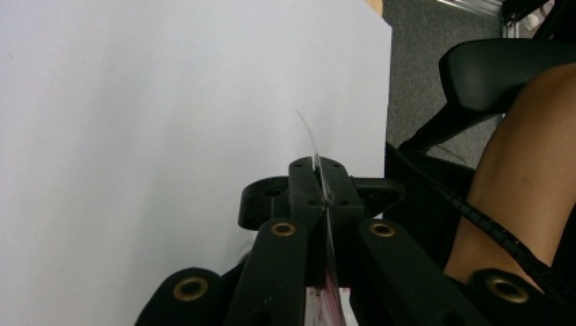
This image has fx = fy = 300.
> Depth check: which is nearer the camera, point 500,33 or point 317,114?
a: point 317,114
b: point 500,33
a
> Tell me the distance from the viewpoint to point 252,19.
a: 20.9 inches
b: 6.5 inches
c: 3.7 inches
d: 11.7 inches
d
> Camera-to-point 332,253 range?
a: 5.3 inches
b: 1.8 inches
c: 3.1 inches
c
